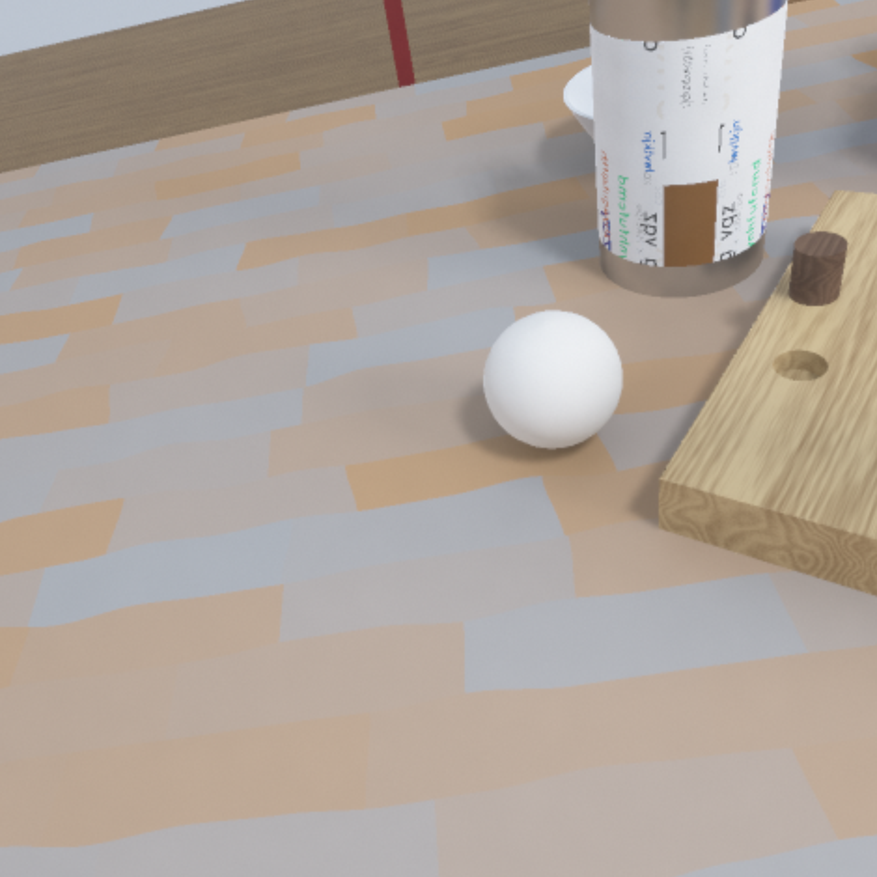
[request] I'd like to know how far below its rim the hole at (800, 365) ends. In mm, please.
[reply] 8 mm
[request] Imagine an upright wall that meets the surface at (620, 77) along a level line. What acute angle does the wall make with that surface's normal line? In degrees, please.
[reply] 90 deg
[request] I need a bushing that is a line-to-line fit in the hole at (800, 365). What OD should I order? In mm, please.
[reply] 17 mm
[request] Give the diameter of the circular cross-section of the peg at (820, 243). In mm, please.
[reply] 17 mm
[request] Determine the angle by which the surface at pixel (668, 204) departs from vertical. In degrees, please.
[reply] 0 deg
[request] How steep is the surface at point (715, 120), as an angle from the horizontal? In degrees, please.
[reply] 90 deg
